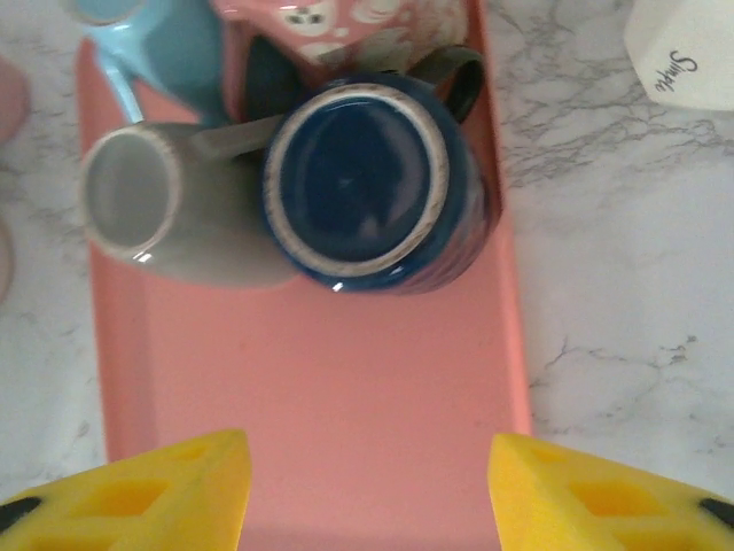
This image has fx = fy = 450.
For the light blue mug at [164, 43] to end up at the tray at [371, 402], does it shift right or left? right
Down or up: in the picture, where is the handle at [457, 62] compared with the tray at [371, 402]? up
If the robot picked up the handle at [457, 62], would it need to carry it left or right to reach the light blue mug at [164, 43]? left
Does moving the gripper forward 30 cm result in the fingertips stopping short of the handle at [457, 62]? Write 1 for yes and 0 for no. 0
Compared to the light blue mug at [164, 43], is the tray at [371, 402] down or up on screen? down
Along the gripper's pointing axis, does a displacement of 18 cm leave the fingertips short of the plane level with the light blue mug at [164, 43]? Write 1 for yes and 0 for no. 0
